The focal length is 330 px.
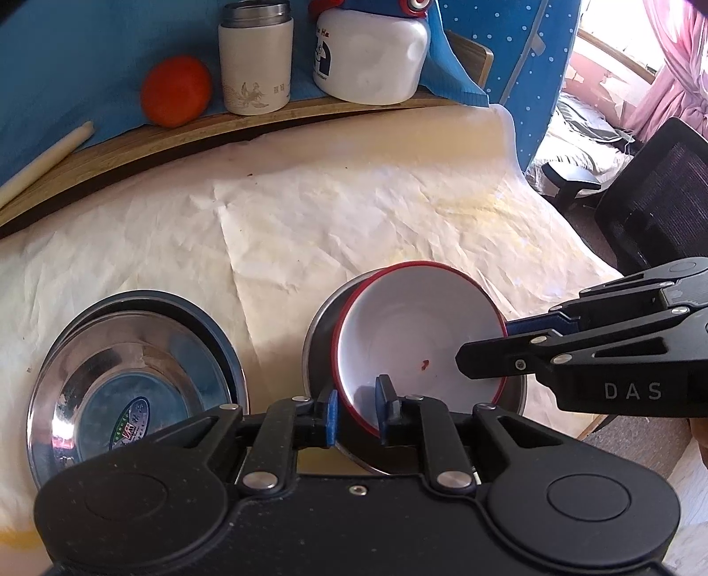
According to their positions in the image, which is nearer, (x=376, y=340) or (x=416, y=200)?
(x=376, y=340)

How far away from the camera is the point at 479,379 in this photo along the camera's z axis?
0.516 ft

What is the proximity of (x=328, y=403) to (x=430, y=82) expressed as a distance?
0.365 metres

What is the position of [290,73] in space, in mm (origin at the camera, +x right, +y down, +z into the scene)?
(-62, -217, 251)

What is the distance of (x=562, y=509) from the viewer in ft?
0.145

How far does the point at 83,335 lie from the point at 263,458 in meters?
0.197

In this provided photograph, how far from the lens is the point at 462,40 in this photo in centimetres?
30.3

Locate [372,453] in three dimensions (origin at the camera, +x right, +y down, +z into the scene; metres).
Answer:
(0.007, 0.069, 0.142)

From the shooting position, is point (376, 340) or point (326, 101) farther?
point (326, 101)

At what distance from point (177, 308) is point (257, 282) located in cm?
6.5

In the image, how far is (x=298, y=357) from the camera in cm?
21.3

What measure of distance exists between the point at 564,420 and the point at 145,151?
0.418m

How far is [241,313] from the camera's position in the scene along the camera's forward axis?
0.732 ft

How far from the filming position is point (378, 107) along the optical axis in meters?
0.301

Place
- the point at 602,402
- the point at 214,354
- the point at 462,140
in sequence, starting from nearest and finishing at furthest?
the point at 602,402 < the point at 214,354 < the point at 462,140

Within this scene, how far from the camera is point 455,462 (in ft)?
0.211

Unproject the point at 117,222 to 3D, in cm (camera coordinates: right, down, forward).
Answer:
(-23.4, -8.1, 25.4)

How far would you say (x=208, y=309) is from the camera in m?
0.221

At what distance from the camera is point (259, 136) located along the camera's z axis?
12.28 inches

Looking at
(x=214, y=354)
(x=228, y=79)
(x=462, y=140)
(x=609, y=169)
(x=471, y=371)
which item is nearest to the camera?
(x=471, y=371)

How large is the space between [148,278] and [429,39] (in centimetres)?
33.3

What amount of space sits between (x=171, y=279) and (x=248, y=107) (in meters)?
0.167

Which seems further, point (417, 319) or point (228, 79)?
point (228, 79)
